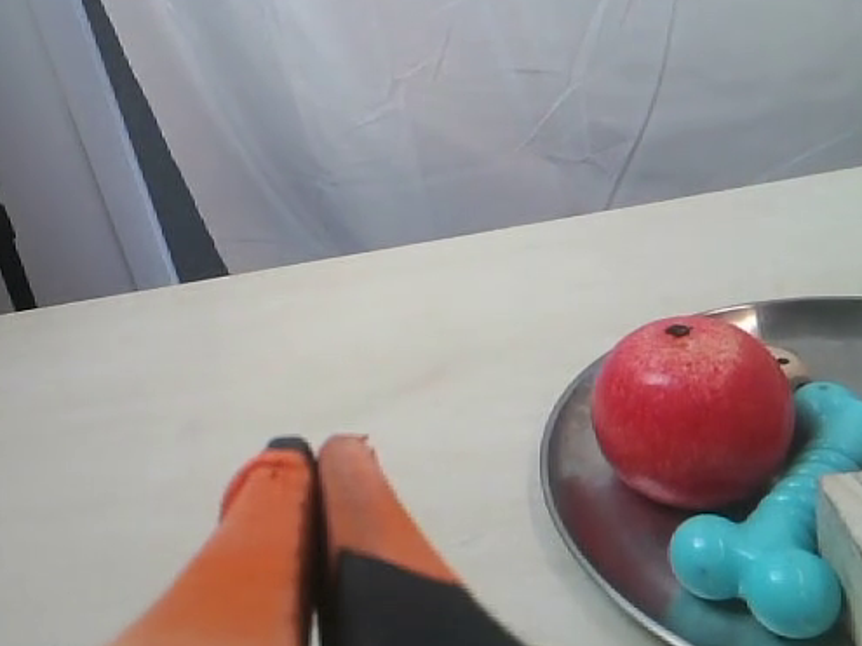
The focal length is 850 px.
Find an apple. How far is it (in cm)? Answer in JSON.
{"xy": [690, 394], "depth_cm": 34.3}
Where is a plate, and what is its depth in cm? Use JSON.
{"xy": [613, 530], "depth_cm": 36.2}
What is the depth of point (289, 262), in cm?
85.8
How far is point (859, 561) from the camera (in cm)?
27.6
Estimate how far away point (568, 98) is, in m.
0.73
